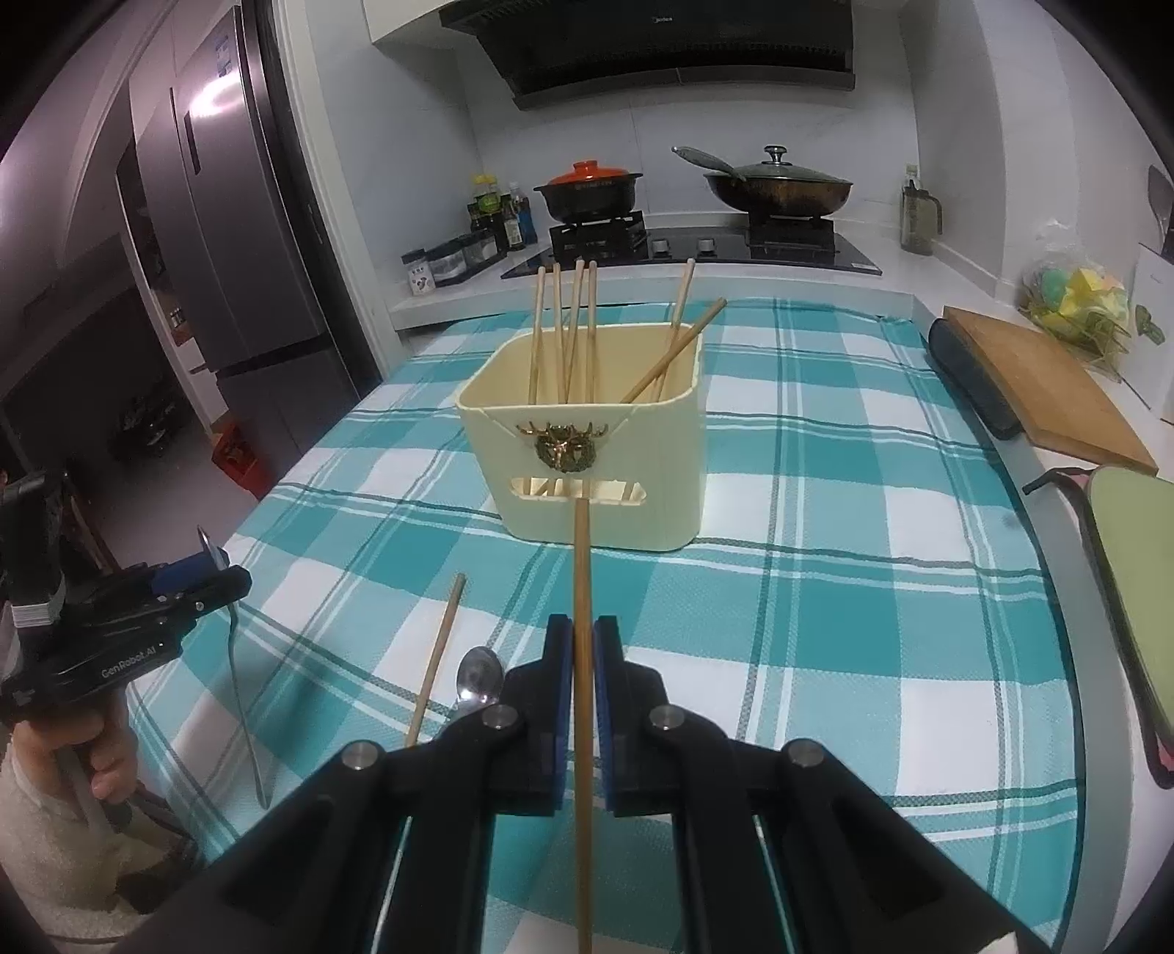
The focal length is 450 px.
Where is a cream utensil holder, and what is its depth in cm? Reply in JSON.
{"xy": [650, 445], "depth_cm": 26.1}
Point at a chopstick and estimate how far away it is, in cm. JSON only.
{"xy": [458, 581], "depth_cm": 33.1}
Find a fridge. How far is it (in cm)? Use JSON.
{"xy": [254, 273], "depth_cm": 82.0}
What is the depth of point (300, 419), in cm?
116.8
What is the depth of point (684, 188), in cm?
97.4
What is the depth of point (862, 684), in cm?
21.4
